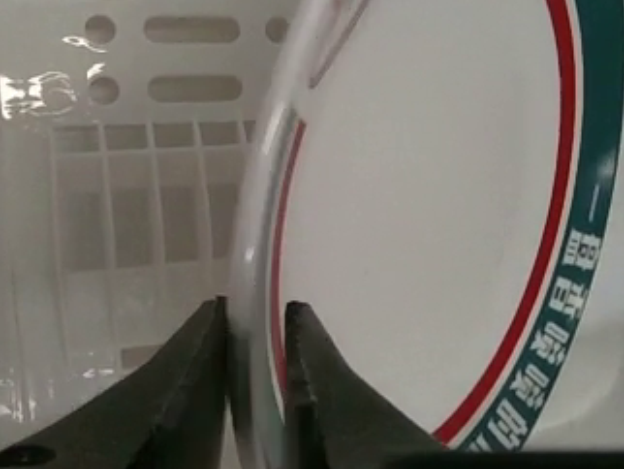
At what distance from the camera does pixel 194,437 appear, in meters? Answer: 0.095 meters
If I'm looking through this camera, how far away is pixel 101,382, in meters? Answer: 0.249 meters
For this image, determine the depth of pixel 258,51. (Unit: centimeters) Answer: 25.2 centimeters
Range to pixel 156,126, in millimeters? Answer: 244 millimeters
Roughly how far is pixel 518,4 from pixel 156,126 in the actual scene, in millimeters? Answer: 116 millimeters
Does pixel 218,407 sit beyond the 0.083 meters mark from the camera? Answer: Yes
